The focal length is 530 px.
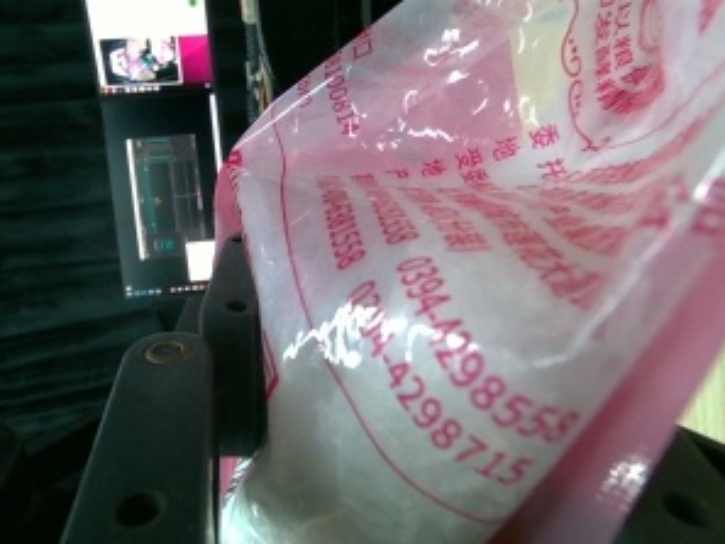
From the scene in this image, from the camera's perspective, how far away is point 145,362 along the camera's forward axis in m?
0.074

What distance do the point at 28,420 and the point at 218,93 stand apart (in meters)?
1.871

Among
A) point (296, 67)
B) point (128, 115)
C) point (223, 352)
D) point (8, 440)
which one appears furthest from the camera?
point (128, 115)

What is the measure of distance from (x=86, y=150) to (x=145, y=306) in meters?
0.771

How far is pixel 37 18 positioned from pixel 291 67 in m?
1.626

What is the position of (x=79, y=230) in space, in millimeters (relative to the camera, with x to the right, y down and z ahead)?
(-1333, -196, 2363)

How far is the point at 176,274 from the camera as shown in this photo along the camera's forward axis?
84.95 inches

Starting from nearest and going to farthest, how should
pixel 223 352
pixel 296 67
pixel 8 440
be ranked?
pixel 8 440
pixel 223 352
pixel 296 67

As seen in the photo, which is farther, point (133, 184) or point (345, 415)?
point (133, 184)

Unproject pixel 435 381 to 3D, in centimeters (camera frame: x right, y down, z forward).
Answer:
(0.9, 1.4, 6.7)

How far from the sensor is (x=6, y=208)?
2.291m

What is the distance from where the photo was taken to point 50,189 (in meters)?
2.309

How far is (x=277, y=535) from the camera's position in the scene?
0.078 m

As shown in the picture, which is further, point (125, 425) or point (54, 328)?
point (54, 328)

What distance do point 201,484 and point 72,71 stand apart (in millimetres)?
2686

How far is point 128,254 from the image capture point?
2121mm

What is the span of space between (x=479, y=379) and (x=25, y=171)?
9.024ft

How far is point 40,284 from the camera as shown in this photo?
93.60 inches

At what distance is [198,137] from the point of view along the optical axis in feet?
6.864

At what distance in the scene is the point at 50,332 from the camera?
7.959 feet

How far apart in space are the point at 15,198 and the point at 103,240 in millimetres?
439

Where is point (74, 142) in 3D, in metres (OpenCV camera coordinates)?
(-1.316, -0.593, 2.289)

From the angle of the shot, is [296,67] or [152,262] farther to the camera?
[152,262]
